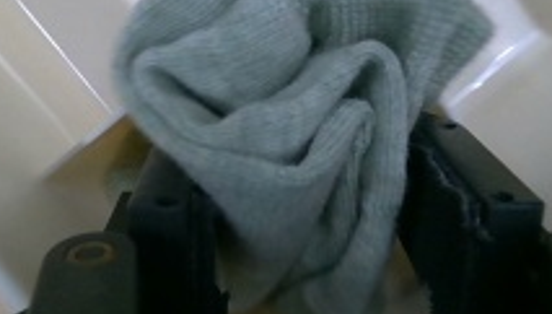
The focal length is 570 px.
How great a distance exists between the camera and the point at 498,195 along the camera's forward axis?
0.242ft

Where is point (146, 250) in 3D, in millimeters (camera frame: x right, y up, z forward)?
(-17, -12, 73)

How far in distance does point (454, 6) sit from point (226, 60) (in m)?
0.04

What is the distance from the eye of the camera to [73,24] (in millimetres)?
140

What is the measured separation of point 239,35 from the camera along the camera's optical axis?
0.267ft

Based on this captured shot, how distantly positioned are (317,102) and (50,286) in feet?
0.14

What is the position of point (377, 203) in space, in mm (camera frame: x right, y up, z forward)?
(15, -7, 87)

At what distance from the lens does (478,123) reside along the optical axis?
151 millimetres

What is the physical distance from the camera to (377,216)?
8.7 cm

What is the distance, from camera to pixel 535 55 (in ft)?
0.49

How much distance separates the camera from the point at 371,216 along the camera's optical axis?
8.7 cm

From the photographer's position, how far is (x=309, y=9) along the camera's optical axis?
0.280 ft

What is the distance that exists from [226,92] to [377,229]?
3.1cm

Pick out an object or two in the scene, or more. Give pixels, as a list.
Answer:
- crumpled grey knitted cloth (299, 84)
